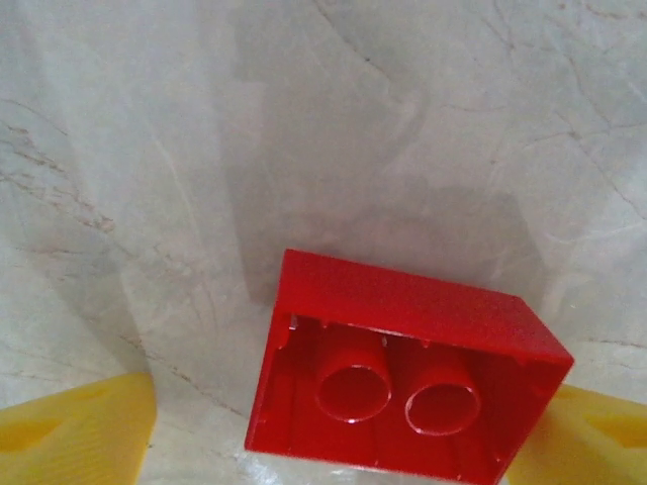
How much lateral travel brings the tool tip in line with the red lego at [360, 383]? No need to be exact.
Right: 7 mm.
Up or down relative to the camera picture to get the arm pointing at the red lego at [360, 383]?
Up.
Range to the red lego at [360, 383]? No need to be exact.
69 mm.
